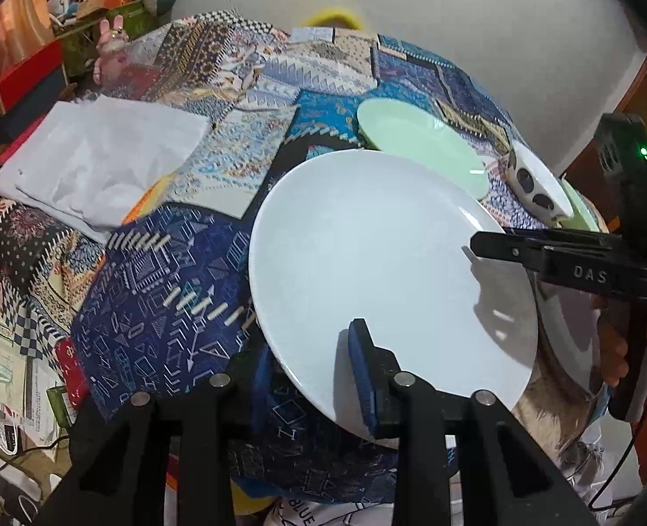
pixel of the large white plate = (x=380, y=257)
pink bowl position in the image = not visible
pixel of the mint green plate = (x=420, y=146)
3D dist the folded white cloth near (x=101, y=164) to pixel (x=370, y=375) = 49 cm
